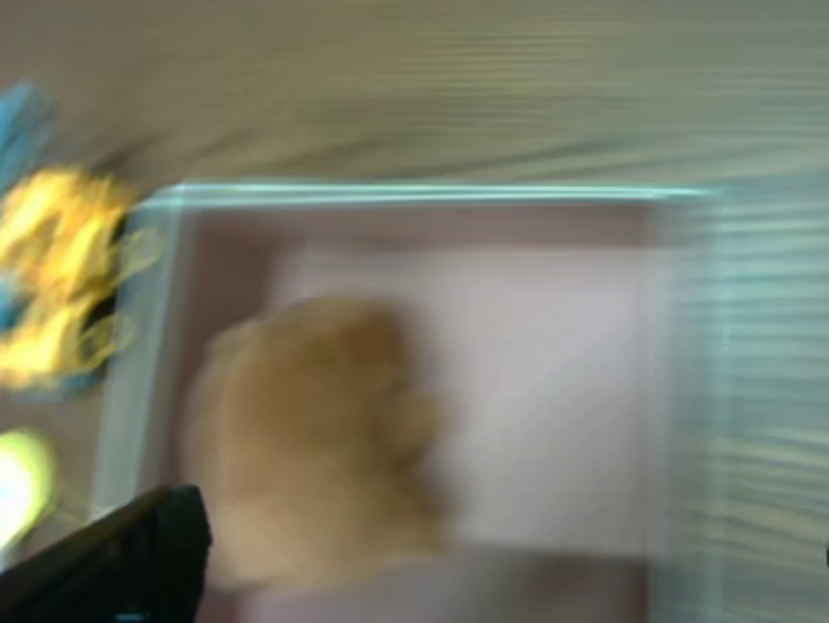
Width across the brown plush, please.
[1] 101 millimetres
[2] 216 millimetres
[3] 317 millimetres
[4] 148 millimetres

1

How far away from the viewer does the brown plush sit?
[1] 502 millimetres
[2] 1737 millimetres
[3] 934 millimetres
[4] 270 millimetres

4

